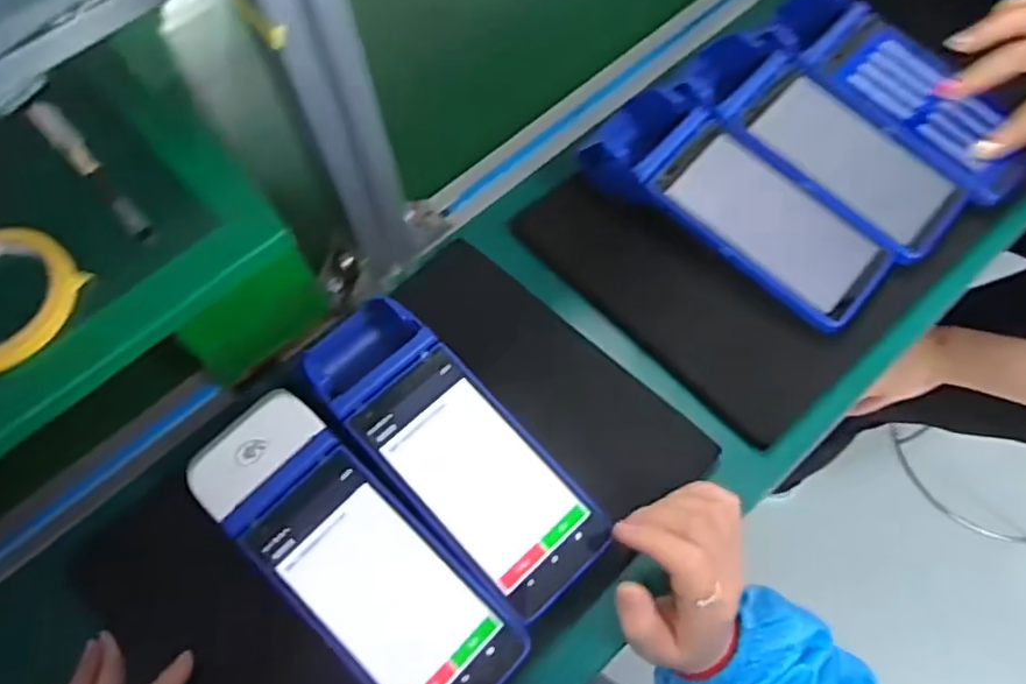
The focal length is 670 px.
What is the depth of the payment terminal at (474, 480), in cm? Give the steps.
Opposite edges: (334, 326), (571, 584)
Physical span ≈ 21.8 cm
Span in pixels = √((571 - 334)² + (584 - 326)²) = 350 px
Distance from the camera = focal length · physical span / span in pixels = 670 · 21.8 / 350 = 41.7 cm
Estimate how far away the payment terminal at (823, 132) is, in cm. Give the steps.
Opposite edges: (705, 49), (940, 237)
Physical span ≈ 22.3 cm
Span in pixels = √((940 - 705)² + (237 - 49)²) = 301 px
Distance from the camera = focal length · physical span / span in pixels = 670 · 22.3 / 301 = 49.6 cm
